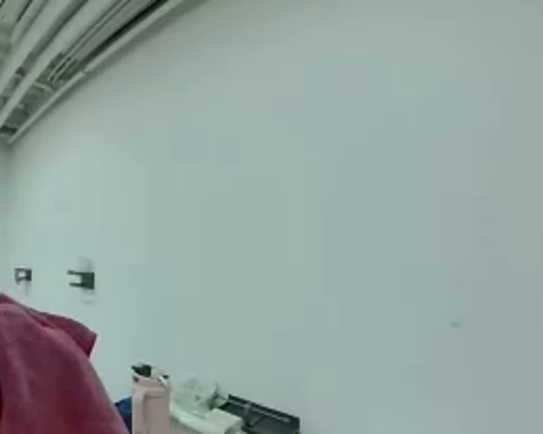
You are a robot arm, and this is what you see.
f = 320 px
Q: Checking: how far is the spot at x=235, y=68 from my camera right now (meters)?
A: 1.32 m
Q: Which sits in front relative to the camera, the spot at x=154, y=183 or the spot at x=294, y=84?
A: the spot at x=294, y=84
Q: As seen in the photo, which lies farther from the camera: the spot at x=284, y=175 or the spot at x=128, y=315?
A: the spot at x=128, y=315
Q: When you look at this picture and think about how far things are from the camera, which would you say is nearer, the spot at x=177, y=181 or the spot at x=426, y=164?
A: the spot at x=426, y=164
